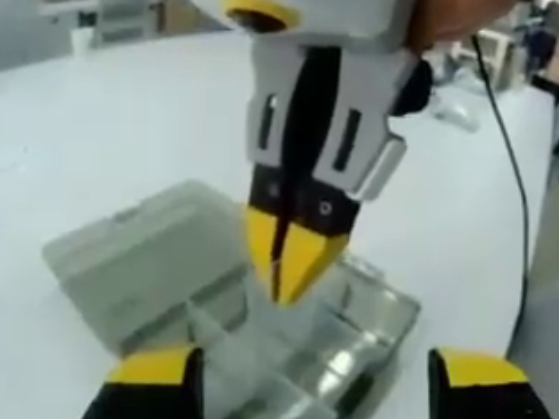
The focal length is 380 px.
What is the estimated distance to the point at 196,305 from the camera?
0.778ft

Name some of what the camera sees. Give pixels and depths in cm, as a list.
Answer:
- box (310,373): 24.4 cm

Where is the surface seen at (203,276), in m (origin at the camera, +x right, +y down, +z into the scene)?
(-0.057, 0.050, 0.276)

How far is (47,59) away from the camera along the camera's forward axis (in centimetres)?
89.9

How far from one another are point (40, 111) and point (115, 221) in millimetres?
444

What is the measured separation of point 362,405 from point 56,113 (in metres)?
0.639

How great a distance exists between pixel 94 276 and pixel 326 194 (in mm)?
196

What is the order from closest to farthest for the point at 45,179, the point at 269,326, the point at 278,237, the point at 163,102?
1. the point at 278,237
2. the point at 269,326
3. the point at 45,179
4. the point at 163,102

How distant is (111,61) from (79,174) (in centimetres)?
60.4

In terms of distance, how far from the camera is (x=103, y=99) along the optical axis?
641 mm

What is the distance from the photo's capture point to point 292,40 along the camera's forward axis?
0.161 m

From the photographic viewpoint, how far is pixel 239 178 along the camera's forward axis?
0.447 metres

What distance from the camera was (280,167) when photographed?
173 millimetres

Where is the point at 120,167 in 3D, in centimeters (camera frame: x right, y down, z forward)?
(-19.8, -5.0, 44.2)

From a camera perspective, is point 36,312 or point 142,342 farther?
point 36,312

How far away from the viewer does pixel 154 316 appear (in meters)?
0.236

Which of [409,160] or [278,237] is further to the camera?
[409,160]

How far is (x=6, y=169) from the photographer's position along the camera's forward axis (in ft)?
1.345
